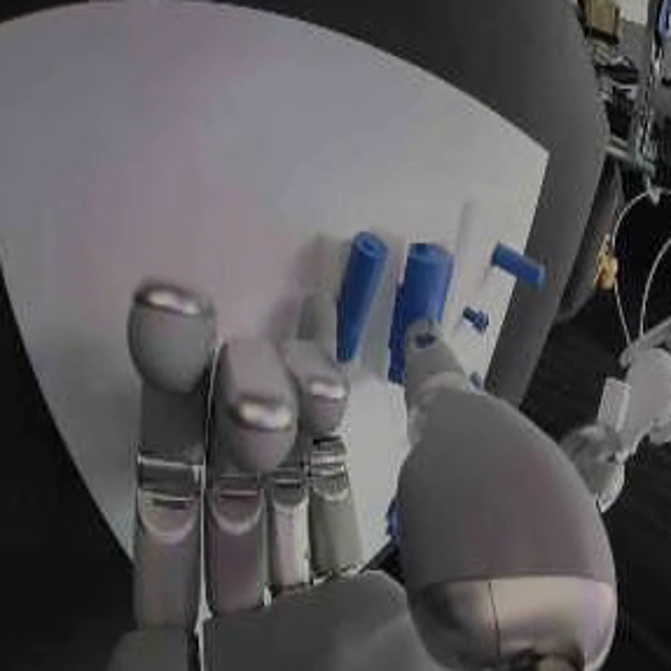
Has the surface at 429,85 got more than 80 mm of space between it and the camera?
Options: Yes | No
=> Yes
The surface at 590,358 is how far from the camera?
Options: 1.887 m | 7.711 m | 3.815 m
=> 1.887 m
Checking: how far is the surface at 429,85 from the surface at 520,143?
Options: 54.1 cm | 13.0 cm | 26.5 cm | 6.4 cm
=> 13.0 cm
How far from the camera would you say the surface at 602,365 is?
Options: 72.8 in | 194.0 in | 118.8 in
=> 72.8 in
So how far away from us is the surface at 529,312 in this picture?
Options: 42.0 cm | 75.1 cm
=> 42.0 cm
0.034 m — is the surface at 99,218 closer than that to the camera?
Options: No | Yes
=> No
